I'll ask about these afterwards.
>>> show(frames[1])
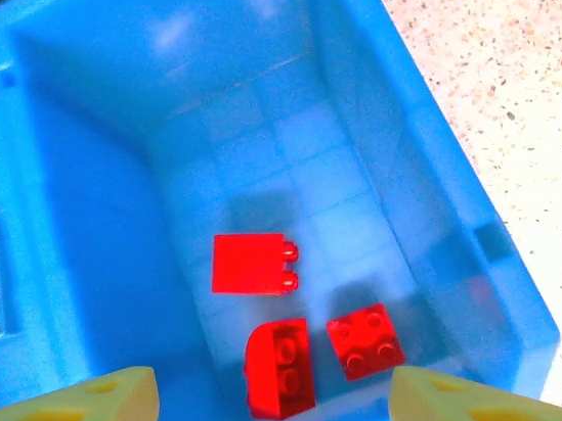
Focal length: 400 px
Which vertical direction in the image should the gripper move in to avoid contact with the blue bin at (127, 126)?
Down
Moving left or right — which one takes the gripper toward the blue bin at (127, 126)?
Left
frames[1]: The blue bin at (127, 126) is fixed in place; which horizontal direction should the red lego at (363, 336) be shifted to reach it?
Left
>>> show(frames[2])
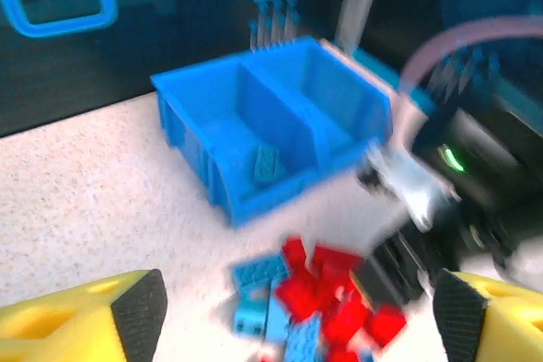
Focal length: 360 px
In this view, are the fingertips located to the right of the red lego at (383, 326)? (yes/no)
No
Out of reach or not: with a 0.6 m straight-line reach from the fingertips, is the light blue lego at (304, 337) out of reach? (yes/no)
No
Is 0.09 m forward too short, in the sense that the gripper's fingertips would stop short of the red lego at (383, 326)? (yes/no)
Yes
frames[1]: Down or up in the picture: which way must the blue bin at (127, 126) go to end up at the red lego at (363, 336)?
Down
